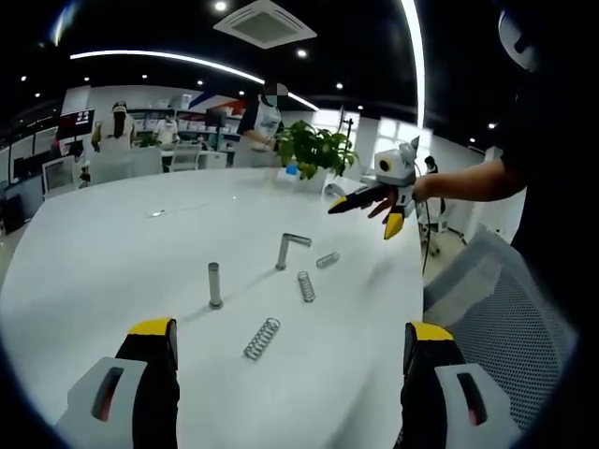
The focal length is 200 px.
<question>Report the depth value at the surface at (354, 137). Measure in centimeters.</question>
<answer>around 466.0cm</answer>
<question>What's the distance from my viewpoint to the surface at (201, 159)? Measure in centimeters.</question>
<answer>around 271.6cm</answer>
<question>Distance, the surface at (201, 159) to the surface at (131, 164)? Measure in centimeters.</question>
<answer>around 217.7cm</answer>
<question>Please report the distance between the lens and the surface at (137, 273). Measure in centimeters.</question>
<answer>around 21.2cm</answer>
